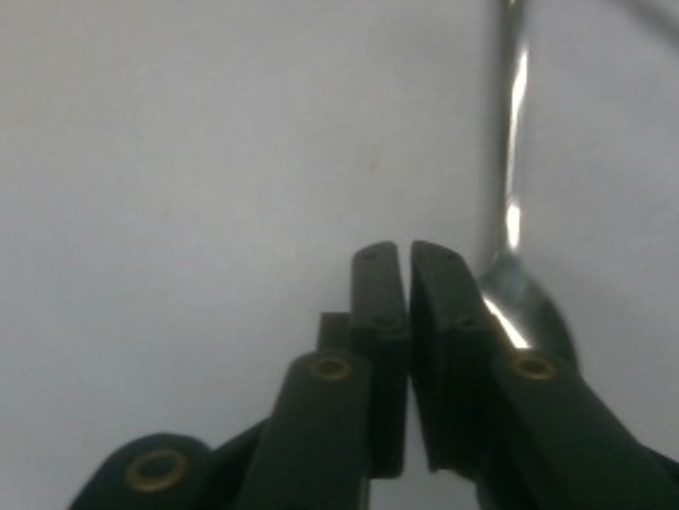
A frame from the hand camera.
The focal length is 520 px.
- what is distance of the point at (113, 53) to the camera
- 14.2 centimetres
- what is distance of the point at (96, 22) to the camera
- 14.4 centimetres
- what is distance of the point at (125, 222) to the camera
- 13.7 centimetres
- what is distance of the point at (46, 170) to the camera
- 14.0 centimetres
